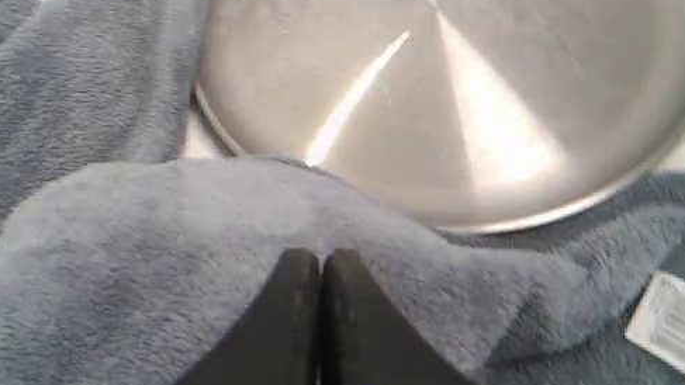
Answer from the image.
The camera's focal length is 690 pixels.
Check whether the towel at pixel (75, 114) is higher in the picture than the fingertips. Yes.
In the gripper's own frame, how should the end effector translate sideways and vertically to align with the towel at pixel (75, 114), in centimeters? Left 10.8 cm, then down 2.6 cm.
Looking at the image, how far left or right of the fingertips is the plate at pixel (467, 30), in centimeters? Right 8.1 cm.
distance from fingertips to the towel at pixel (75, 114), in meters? 0.234 m.
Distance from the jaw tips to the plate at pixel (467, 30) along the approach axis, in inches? 9.8 in.
